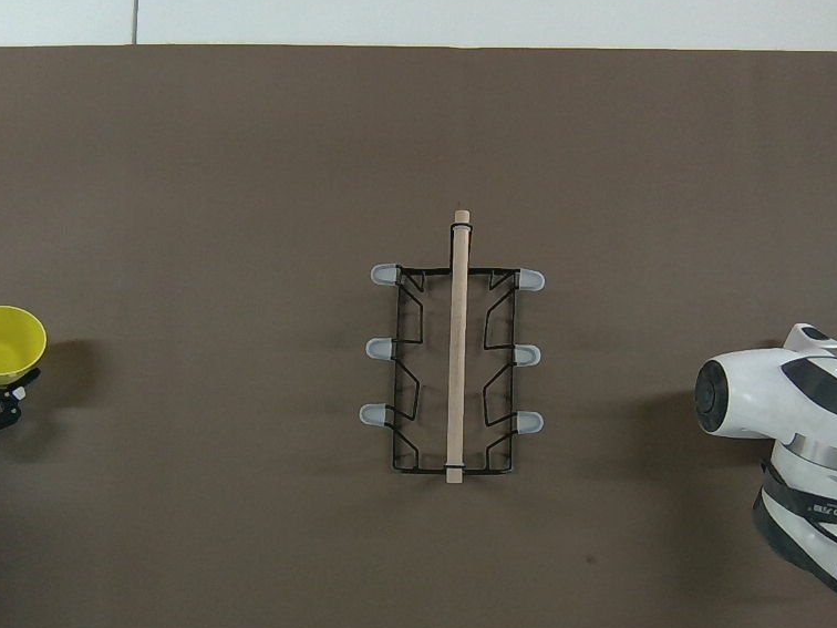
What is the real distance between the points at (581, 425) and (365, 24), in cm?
54.0
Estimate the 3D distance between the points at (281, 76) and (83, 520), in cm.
55.2
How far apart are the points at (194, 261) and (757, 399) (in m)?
0.623
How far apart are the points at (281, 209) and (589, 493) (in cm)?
47.8
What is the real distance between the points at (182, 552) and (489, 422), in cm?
36.9
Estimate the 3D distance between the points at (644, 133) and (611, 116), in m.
0.043
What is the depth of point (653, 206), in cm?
88.1
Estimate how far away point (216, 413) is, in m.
0.852
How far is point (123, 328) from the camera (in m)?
0.855
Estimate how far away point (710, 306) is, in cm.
87.0
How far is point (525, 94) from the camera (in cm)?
89.2
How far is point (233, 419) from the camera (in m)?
0.848
